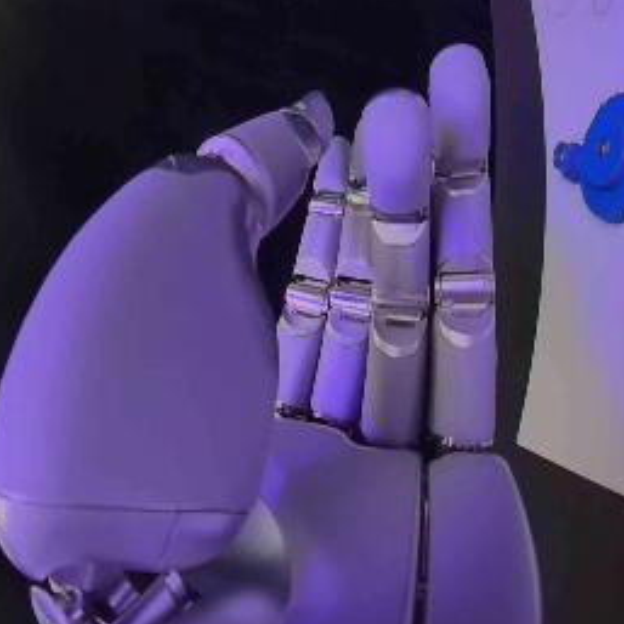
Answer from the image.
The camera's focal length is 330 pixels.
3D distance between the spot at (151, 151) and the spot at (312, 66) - 14.2 in
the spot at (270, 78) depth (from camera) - 23.2 in
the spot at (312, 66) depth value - 23.3 in
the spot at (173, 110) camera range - 23.0 in
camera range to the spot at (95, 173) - 22.9 in
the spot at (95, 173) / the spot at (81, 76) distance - 9.0 in
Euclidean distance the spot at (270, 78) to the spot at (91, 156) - 16.6 in
